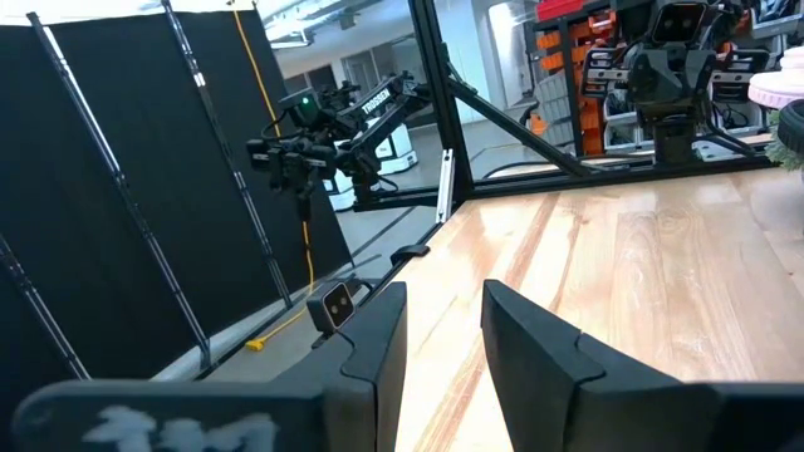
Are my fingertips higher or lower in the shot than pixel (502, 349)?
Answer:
Higher.
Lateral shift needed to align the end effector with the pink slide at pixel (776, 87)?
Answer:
Right by 266 millimeters.
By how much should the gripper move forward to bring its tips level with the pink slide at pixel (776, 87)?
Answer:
221 millimeters.
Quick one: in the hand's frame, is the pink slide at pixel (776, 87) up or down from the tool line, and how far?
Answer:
Up by 50 millimeters.
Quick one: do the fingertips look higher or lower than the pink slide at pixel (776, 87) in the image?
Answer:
Lower.
